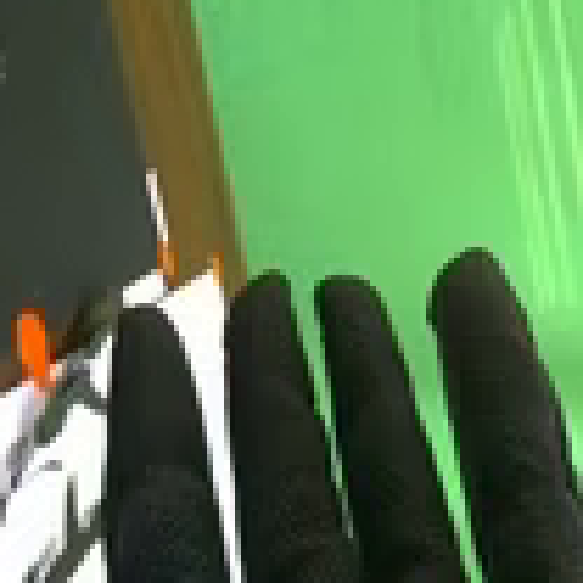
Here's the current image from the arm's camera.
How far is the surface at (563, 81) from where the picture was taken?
approx. 120.0cm
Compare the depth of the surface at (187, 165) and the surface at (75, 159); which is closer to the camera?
the surface at (75, 159)
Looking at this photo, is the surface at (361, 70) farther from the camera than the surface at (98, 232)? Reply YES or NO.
YES
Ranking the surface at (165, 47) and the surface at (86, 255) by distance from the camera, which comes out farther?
the surface at (165, 47)
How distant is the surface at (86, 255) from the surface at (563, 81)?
approx. 109.3cm
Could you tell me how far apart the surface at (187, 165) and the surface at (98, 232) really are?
approx. 11.9cm
